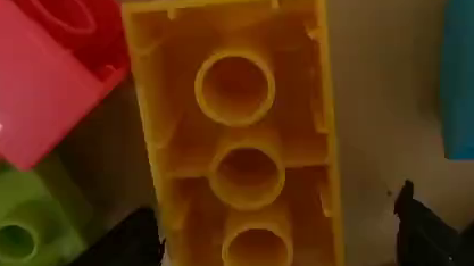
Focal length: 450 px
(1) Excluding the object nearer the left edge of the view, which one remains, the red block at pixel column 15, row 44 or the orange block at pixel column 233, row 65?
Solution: the orange block
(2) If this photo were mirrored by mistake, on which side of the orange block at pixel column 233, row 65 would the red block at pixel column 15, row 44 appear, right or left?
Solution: right
